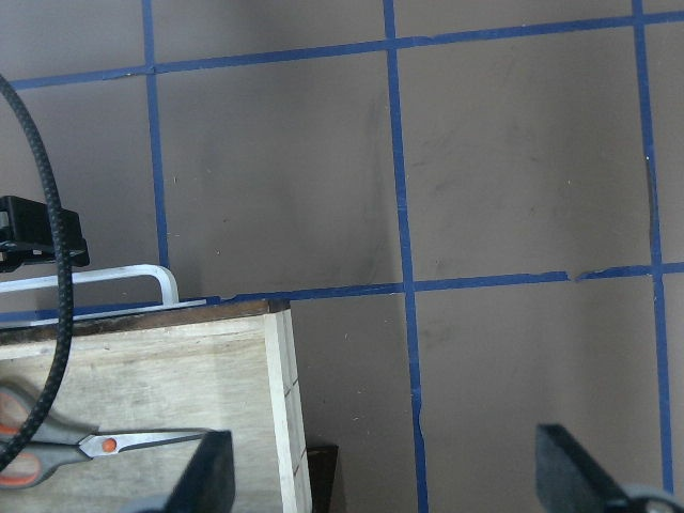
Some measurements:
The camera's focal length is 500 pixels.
**Question:** Looking at this photo, is the point at (42, 464) farther from the camera than the point at (466, 386)? (Y/N)
**Answer:** N

**Question:** the depth at the point at (337, 423)? Give it in cm. Number only.
**Answer:** 50

**Question:** Give me the range from the camera to the point at (479, 201). Give it in cm. Number only.
**Answer:** 49

**Question:** I want to know how far the point at (248, 206) is from the camera. Give it in cm. Number only.
**Answer:** 50

**Question:** Tell me the distance from the viewpoint to the point at (437, 250). Give it in cm. Number only.
**Answer:** 49

**Question:** Can you tell if the point at (26, 53) is more than 30 centimeters away from the camera? (Y/N)
**Answer:** Y

**Question:** How far is it from the point at (26, 53) over to the point at (337, 423)? Give it in cm. Number only.
**Answer:** 49

